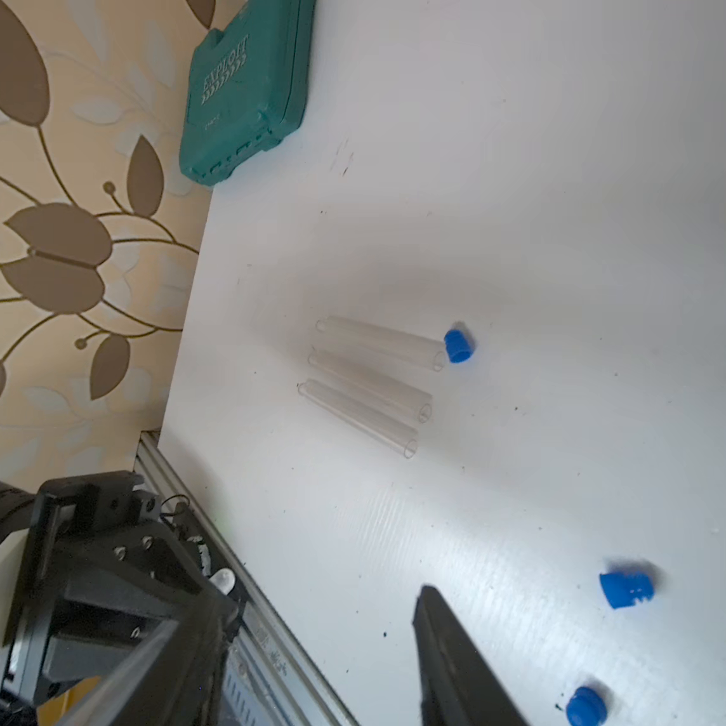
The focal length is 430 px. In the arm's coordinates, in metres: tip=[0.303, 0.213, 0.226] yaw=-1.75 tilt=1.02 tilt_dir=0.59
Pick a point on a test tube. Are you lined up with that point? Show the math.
Test tube: pixel (396, 435)
Where the gripper would land if lowered straight down: (601, 528)
Gap right in the image ≈ -0.137 m
Gap up in the image ≈ 0.054 m
Image right, in the arm's axes = (cos(yaw), sin(yaw)) = (cos(-1.75), sin(-1.75)) = (-0.178, -0.984)
Image up, in the arm's axes = (-sin(yaw), cos(yaw)) = (0.984, -0.178)
Move = gap right × image right + gap up × image up = -0.137 × (-0.178, -0.984) + 0.054 × (0.984, -0.178) = (0.078, 0.125) m
New position = tip + move = (0.303, 0.213) + (0.078, 0.125) = (0.381, 0.338) m
Distance to move = √(0.078² + 0.125²) = 0.147 m
Lined up (within 0.02 m)? 0.147 ≥ 0.02, so no
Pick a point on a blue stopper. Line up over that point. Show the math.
Blue stopper: pixel (625, 585)
Where the gripper would land if lowered straight down: (601, 528)
Gap right in the image ≈ 0.010 m
Gap up in the image ≈ -0.024 m
Image right, in the arm's axes = (cos(yaw), sin(yaw)) = (cos(-1.75), sin(-1.75)) = (-0.178, -0.984)
Image up, in the arm's axes = (-sin(yaw), cos(yaw)) = (0.984, -0.178)
Move = gap right × image right + gap up × image up = 0.010 × (-0.178, -0.984) + (-0.024) × (0.984, -0.178) = (-0.025, -0.006) m
New position = tip + move = (0.303, 0.213) + (-0.025, -0.006) = (0.278, 0.207) m
Distance to move = √((-0.025)² + (-0.006)²) = 0.026 m
Lined up before the move (within 0.02 m)? 0.026 ≥ 0.02, so no
